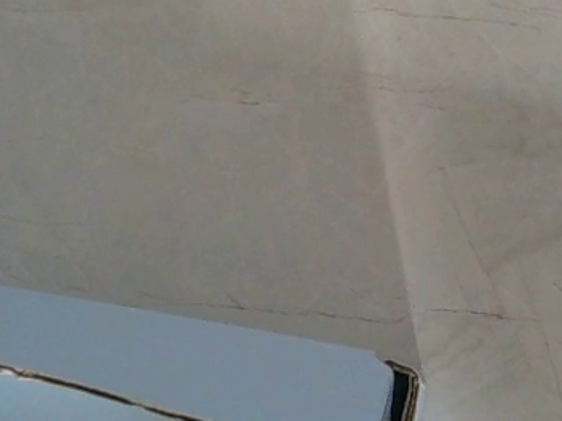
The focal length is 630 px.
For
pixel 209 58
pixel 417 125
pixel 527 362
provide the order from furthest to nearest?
pixel 209 58, pixel 417 125, pixel 527 362

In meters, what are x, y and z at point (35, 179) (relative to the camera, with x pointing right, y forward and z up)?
(-0.099, 0.270, 0.012)

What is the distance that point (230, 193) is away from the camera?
9.78 inches

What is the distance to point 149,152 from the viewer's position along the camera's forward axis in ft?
0.852

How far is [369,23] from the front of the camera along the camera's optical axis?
0.247 metres

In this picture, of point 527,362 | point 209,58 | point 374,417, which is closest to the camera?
point 374,417

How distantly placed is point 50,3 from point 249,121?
105 mm

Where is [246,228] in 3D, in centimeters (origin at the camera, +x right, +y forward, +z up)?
(-1.3, 24.4, -0.7)

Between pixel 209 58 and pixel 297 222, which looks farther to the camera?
pixel 209 58

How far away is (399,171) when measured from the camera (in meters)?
0.234

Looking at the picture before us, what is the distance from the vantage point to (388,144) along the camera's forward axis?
0.776 feet

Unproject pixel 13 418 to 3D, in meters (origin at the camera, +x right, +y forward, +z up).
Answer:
(-0.038, 0.093, -0.030)

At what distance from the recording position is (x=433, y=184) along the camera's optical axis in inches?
9.05

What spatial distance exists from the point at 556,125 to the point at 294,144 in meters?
0.099

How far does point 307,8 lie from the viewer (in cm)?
25.4

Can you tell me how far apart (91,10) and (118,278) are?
114 mm

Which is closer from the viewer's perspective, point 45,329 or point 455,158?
point 45,329

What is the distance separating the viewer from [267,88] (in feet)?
0.827

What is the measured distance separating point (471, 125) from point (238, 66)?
95mm

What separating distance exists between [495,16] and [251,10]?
0.097 meters

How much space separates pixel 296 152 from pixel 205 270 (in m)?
0.057

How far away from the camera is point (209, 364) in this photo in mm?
93
